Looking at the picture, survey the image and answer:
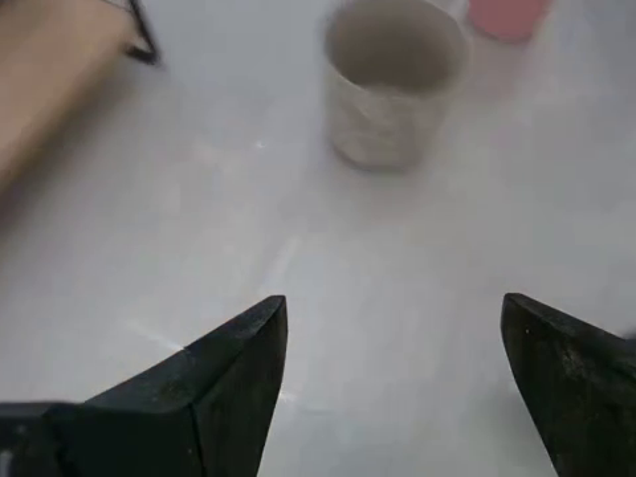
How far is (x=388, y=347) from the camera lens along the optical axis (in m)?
0.29

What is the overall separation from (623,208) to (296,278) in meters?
0.28

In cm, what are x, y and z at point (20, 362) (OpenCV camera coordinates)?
(-18.5, 7.7, 28.1)

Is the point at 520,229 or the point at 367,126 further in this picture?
the point at 520,229

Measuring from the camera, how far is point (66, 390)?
0.900 ft

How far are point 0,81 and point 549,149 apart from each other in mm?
430

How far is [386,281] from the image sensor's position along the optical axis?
310mm

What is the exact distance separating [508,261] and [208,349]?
11.59 inches

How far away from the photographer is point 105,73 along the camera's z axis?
382mm

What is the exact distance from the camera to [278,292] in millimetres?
305

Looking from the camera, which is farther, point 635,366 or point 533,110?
point 533,110

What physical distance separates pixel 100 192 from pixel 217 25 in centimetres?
19.5

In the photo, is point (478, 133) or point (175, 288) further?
point (478, 133)

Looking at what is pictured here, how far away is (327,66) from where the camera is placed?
27.9 centimetres

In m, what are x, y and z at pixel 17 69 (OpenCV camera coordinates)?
(-0.212, -0.120, 0.322)

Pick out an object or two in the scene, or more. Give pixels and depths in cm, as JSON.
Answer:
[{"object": "grey mug", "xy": [392, 73], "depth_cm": 35.3}]

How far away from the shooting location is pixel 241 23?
0.41 meters

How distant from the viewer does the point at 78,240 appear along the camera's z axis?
31.6 cm
